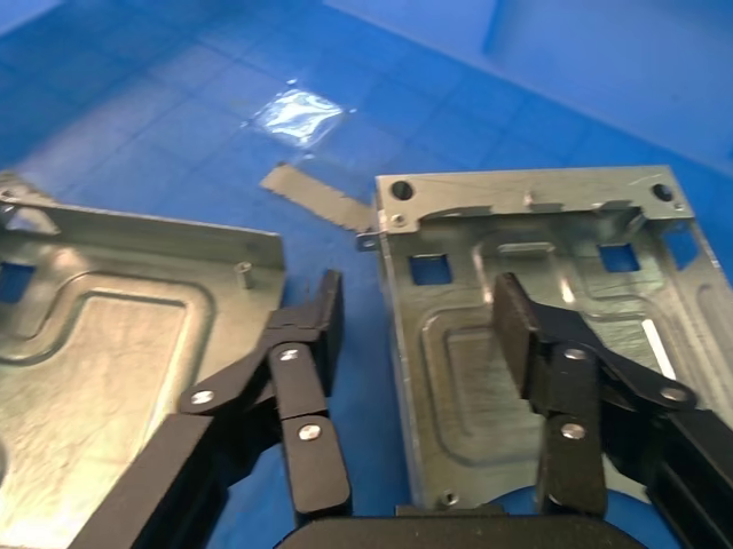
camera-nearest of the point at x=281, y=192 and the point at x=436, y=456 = point at x=436, y=456
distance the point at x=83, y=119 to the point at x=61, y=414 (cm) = 15.7
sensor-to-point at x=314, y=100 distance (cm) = 27.9
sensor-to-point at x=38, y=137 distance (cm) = 25.0
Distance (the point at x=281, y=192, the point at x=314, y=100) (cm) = 6.8
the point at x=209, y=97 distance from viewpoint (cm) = 27.3
